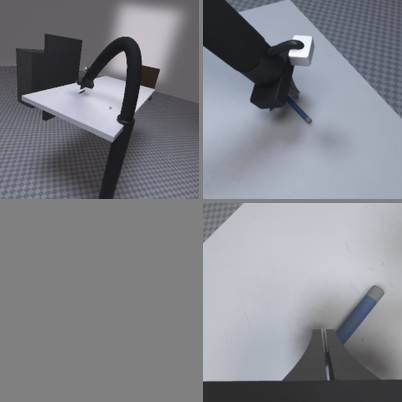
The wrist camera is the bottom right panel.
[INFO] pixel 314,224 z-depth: 163 mm
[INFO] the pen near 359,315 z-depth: 130 mm
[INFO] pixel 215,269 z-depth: 189 mm
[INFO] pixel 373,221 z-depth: 147 mm
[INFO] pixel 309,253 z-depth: 160 mm
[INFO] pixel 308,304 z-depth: 154 mm
